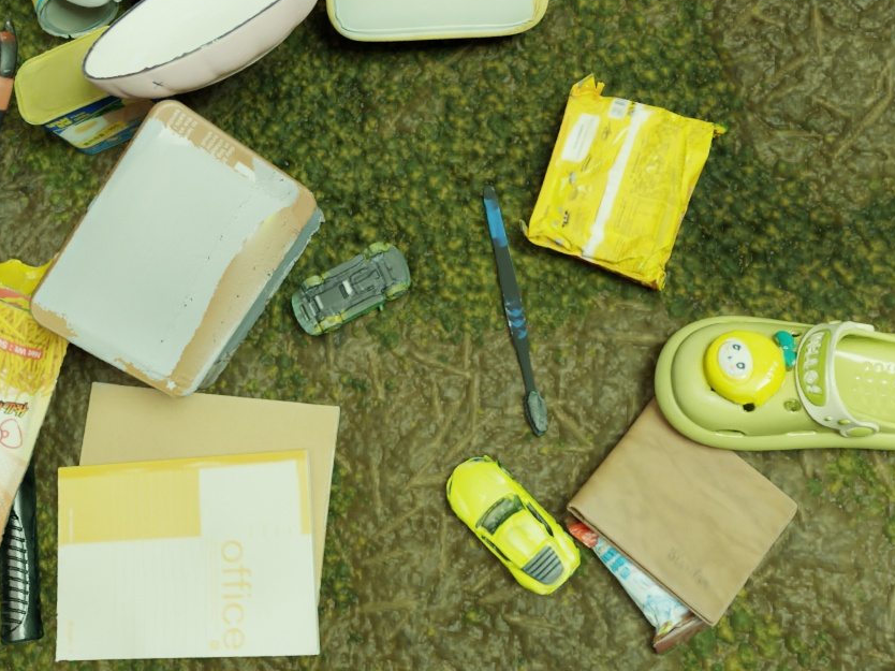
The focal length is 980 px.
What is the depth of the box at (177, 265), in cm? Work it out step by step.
Edges: (245, 145), (103, 362)
Actual span: about 18.5 cm
Span in the image = sqrt((245 - 103)^2 + (362 - 145)^2) = 259 px
Distance from the camera = focal length * actual span / span in the image = 980 * 18.5 / 259 = 70.0 cm
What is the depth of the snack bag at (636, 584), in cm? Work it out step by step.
Edges: (566, 519), (695, 634)
Actual span: about 11.3 cm
Span in the image = sqrt((695 - 566)^2 + (634 - 519)^2) = 173 px
Distance from the camera = focal length * actual span / span in the image = 980 * 11.3 / 173 = 64.0 cm
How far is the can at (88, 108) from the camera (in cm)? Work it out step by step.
Edges: (47, 50), (109, 148)
Actual span: about 9.3 cm
Span in the image = sqrt((109 - 47)^2 + (148 - 50)^2) = 116 px
Distance from the camera = focal length * actual span / span in the image = 980 * 9.3 / 116 = 78.6 cm
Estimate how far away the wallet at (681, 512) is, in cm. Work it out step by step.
Edges: (613, 448), (757, 566)
Actual span: about 12.1 cm
Span in the image = sqrt((757 - 613)^2 + (566 - 448)^2) = 186 px
Distance from the camera = focal length * actual span / span in the image = 980 * 12.1 / 186 = 63.8 cm
